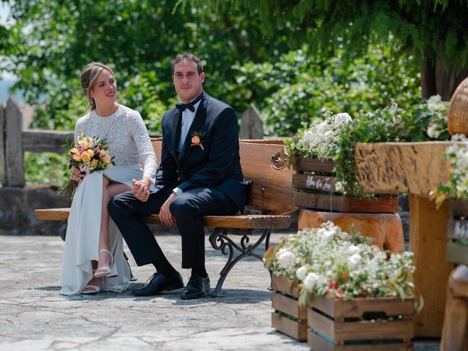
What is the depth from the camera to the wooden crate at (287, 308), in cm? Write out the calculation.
Edges: (289, 279), (289, 336)
Real size across the view ≈ 31.7 cm
Apparent size = 336 - 279 = 57 px
Focal length ≈ 1620 px
Distance = focal length × real size / apparent size = 1620 × 31.7 / 57 = 900.9 cm
